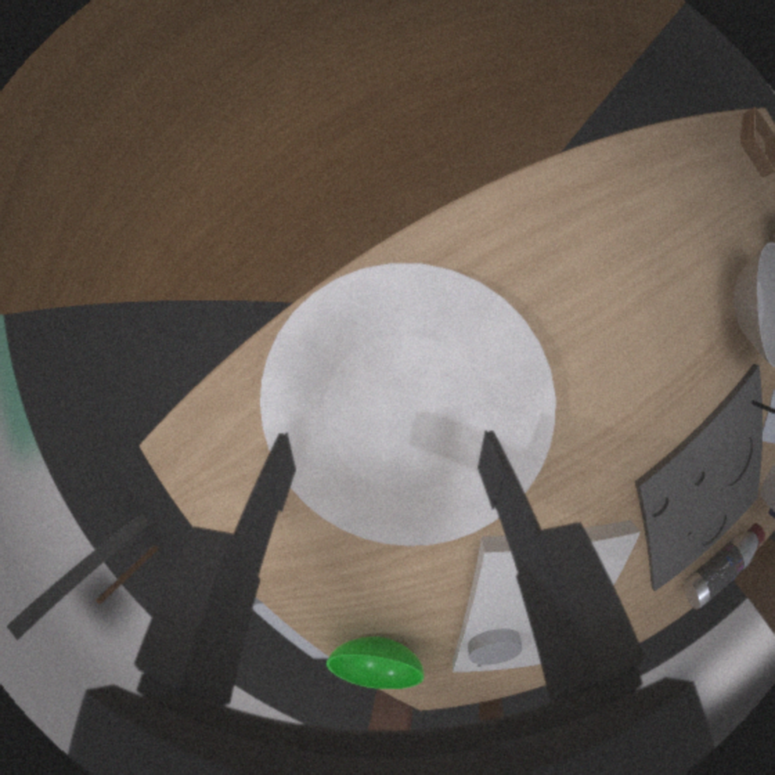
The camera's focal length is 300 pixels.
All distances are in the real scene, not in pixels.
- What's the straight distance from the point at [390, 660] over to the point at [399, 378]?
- 0.32 metres
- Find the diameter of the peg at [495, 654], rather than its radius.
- 0.05 metres
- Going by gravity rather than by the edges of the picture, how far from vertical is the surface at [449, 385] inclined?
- 90°
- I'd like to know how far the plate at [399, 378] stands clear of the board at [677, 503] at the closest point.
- 0.10 metres
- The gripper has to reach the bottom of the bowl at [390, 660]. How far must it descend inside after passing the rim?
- 0.04 metres
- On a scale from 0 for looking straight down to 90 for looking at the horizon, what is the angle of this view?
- 16°
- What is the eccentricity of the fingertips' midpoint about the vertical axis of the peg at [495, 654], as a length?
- 0.24 metres
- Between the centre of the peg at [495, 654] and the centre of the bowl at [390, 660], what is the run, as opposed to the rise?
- 0.12 metres
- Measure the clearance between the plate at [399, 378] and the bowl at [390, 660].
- 0.14 metres
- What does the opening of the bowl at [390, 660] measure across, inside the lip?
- 0.09 metres
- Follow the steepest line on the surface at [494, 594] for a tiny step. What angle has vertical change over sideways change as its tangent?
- 0°
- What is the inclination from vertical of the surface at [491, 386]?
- 65°
